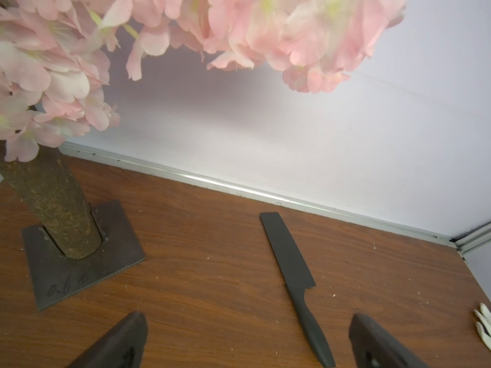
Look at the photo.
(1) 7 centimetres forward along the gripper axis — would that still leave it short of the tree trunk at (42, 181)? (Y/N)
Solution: Y
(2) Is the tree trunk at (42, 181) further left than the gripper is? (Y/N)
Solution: Y
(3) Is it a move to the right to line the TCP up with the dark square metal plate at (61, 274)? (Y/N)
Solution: N
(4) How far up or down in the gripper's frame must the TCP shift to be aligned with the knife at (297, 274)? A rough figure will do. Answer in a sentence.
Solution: The TCP, moving up or down in the gripper frame to center on the knife at (297, 274), needs to go 9 inches down.
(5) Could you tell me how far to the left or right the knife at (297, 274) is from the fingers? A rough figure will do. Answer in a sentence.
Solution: Seen from the wrist camera, the knife at (297, 274) is offset from the fingertips by 4 inches to the right.
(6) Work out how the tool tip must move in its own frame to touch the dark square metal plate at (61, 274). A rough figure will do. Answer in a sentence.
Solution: The TCP reaches the dark square metal plate at (61, 274) after a tool-frame translation of 11 inches to the left, 6 inches down and 6 inches forward.
